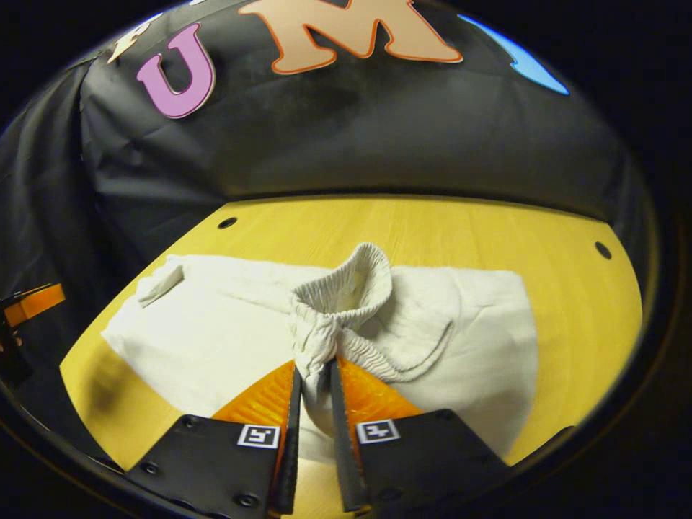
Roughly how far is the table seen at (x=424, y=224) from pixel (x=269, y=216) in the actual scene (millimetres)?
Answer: about 383 millimetres
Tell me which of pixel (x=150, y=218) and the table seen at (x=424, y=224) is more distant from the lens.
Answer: pixel (x=150, y=218)
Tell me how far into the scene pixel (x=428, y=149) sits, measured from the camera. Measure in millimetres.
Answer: about 401 millimetres
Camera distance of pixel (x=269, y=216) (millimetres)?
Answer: about 569 millimetres
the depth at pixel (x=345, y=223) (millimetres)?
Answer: about 473 millimetres
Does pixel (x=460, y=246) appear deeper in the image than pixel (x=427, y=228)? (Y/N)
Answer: N
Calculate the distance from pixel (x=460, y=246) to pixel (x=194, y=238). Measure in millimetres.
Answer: about 649 millimetres
